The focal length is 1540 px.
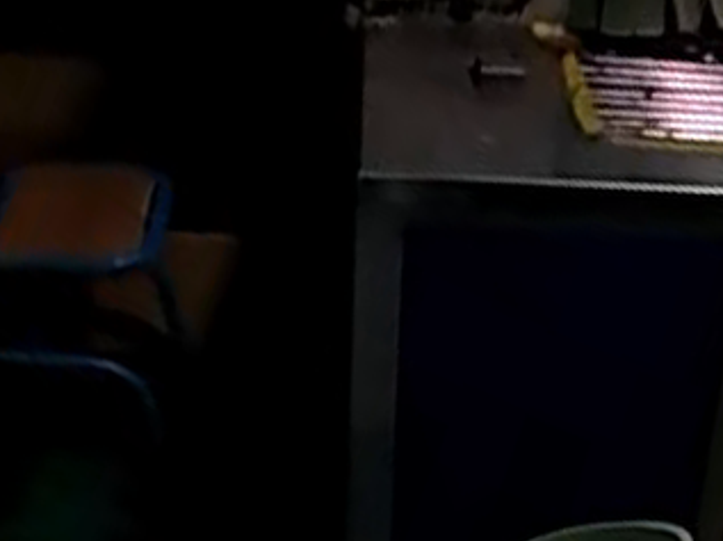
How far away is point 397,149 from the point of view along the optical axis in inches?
68.90

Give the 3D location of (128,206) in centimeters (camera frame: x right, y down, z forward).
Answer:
(-30.4, -8.3, 208.6)

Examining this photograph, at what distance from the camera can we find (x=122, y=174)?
2.112m

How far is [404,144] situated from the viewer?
174.5 centimetres

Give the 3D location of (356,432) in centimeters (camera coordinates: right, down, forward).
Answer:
(-0.5, 18.2, 173.8)

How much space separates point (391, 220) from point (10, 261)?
78.6 cm

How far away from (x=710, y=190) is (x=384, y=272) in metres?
0.362

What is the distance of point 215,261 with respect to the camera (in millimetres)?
2168

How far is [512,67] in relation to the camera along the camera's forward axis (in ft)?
5.624

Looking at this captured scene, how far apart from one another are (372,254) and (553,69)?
0.983 feet

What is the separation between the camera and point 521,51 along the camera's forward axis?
1.744m

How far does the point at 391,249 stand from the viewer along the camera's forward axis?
1603mm

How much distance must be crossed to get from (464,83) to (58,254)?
2.164ft

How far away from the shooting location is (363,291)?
5.559ft

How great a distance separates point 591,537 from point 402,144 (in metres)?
1.049

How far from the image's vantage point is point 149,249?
6.645 ft

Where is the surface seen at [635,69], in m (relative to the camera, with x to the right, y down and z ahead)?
(0.320, -0.235, 1.796)
